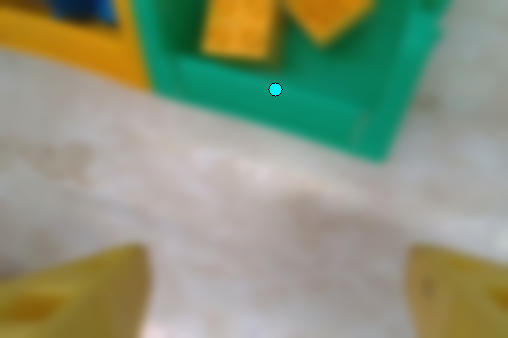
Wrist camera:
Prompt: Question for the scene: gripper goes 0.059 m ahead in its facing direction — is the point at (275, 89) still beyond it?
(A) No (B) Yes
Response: (B) Yes

